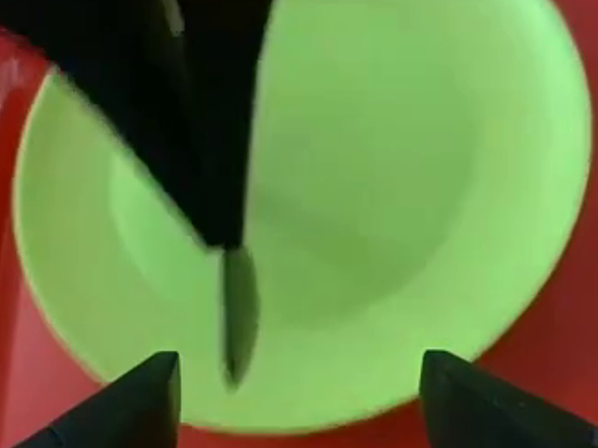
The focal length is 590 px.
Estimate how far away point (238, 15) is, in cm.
10.4
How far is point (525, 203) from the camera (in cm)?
21.8
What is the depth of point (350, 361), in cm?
22.7
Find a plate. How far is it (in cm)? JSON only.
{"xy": [423, 143], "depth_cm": 24.9}
